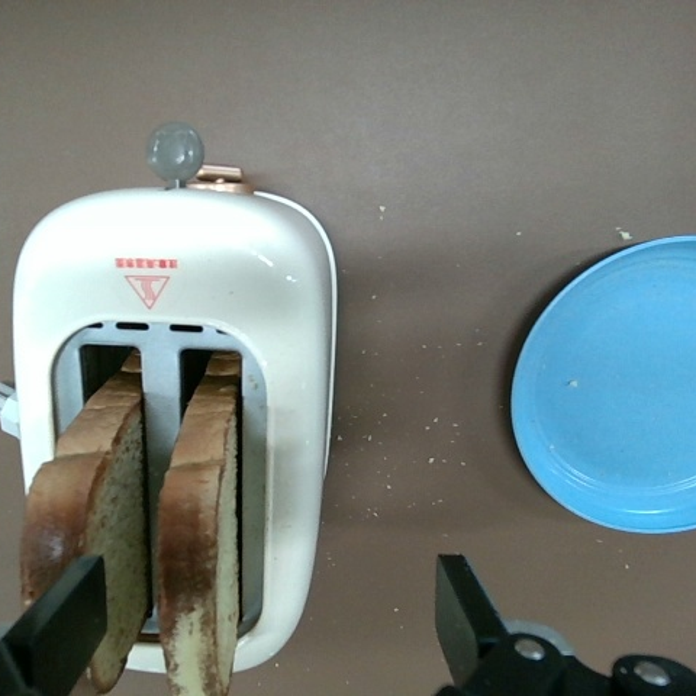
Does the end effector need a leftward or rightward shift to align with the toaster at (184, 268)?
Left.
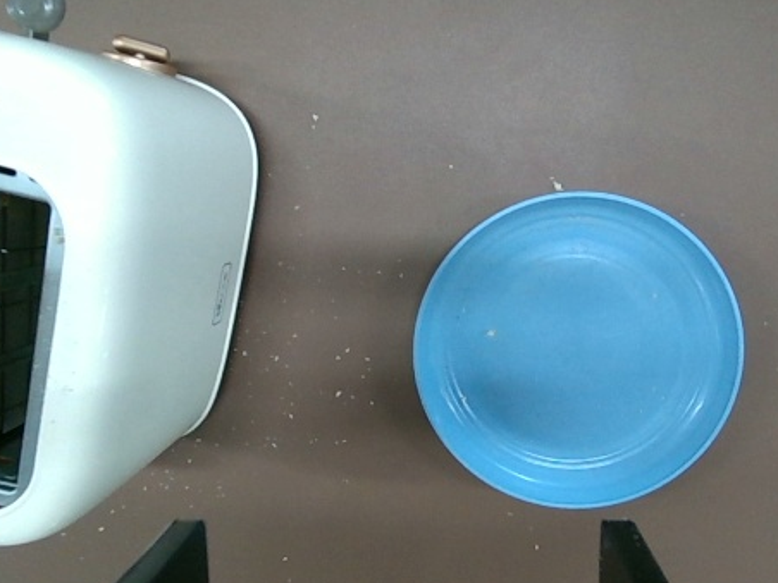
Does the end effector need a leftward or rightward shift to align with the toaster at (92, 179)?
Left.
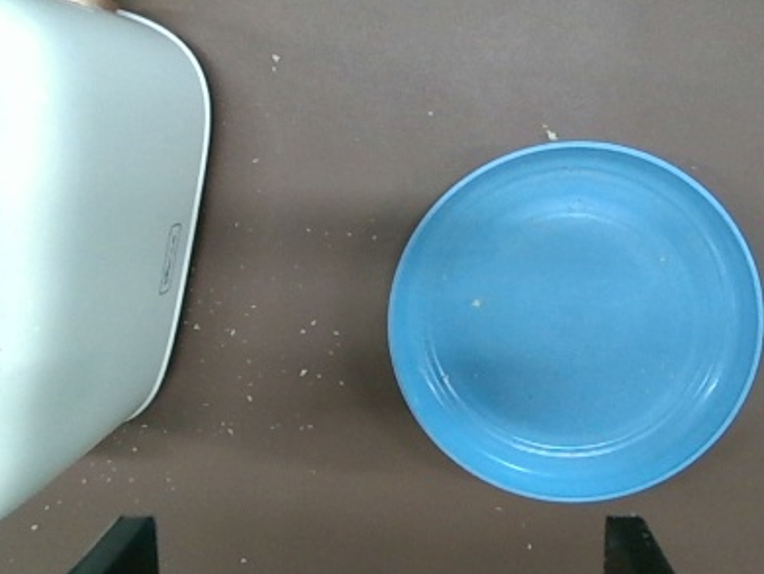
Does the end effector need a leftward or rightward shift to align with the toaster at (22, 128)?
Left.
